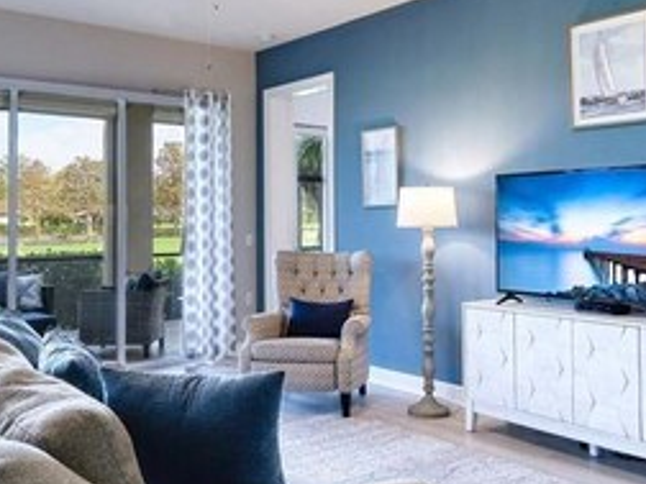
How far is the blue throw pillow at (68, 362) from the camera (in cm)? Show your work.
Opposite edges: (39, 353), (106, 388)
Real span: about 19.0 cm
Span in the image = sqrt((106 - 39)^2 + (388 - 353)^2) = 76 px
Focal length: about 740 px
Depth = focal length * real span / span in the image = 740 * 19.0 / 76 = 185.0 cm
